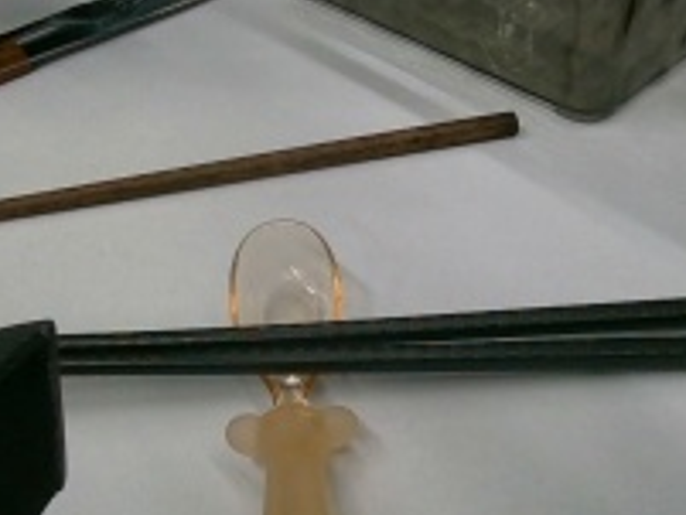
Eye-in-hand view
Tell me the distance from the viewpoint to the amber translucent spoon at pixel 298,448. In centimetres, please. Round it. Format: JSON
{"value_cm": 15}
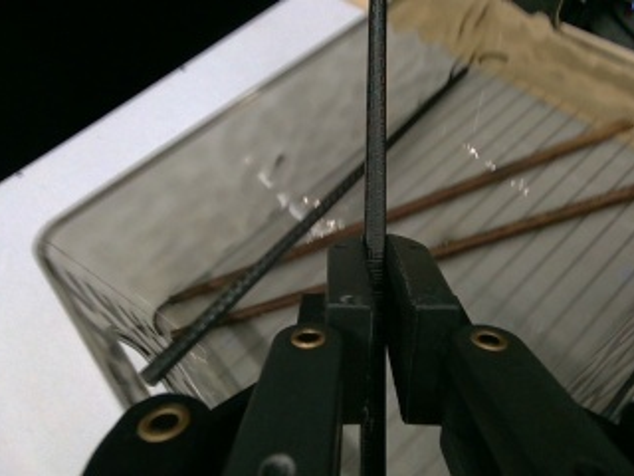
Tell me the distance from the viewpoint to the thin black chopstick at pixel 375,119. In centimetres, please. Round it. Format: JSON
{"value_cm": 10}
